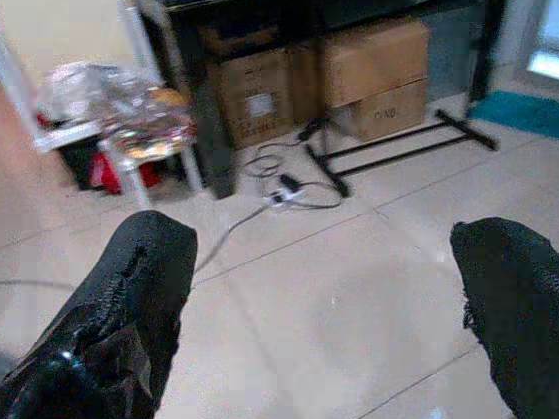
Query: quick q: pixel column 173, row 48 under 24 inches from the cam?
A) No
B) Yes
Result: A
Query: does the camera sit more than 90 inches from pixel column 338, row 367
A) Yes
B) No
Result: B
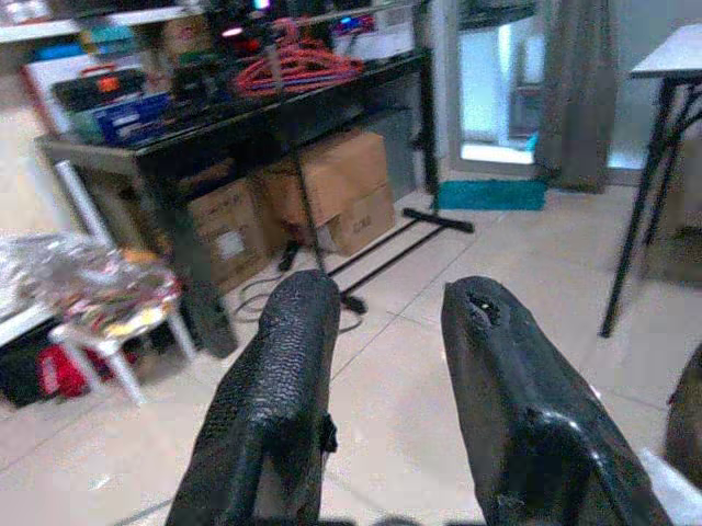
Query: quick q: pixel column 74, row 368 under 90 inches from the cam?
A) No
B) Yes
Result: B
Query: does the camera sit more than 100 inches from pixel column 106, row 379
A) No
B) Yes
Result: A
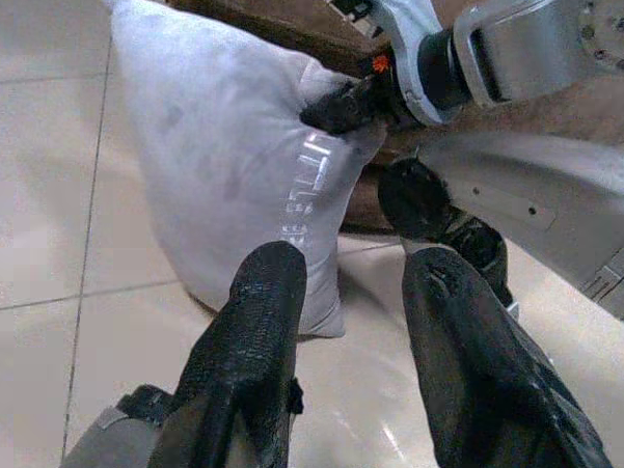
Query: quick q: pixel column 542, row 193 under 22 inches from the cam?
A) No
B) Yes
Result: B
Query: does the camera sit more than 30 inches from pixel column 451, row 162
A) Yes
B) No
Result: B
